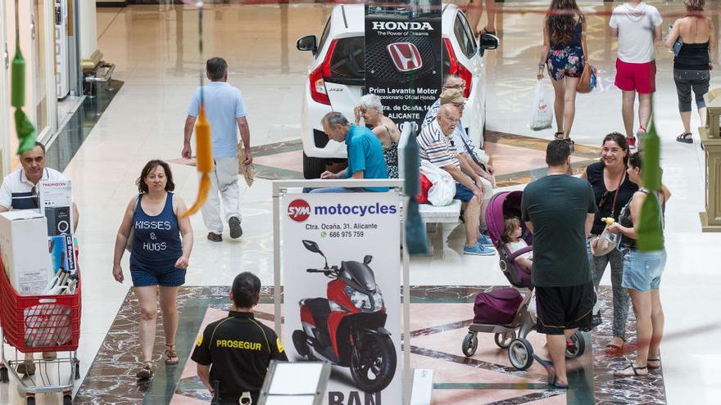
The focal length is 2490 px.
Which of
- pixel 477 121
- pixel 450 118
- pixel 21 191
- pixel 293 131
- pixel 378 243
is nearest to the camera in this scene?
pixel 378 243

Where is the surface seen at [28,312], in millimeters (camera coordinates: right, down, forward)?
(-2029, 675, 15234)

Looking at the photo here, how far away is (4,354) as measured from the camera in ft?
56.4

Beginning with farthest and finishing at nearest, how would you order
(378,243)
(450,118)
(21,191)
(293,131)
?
1. (293,131)
2. (450,118)
3. (21,191)
4. (378,243)

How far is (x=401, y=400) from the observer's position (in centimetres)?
1439

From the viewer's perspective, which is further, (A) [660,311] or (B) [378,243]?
(A) [660,311]

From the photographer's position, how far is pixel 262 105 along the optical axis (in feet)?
112

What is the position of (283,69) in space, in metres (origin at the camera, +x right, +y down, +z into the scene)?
(-1.22, -2.09, 39.34)

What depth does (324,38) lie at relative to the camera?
26266 mm

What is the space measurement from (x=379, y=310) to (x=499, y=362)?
3375 mm

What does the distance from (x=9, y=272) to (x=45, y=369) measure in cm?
148

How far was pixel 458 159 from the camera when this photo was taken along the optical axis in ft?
71.8

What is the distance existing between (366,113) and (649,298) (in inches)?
194

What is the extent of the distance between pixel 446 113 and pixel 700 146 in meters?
8.13

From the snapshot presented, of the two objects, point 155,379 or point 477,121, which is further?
point 477,121

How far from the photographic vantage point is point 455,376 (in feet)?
55.1

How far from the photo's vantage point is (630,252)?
1648cm

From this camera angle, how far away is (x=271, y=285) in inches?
817

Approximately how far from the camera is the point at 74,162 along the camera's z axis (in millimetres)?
28172

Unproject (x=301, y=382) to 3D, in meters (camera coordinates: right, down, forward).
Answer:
(-0.18, 0.54, 7.54)

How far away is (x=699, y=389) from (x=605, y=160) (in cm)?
169

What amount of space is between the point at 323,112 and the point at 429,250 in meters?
2.62

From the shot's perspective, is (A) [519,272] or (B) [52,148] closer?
(A) [519,272]
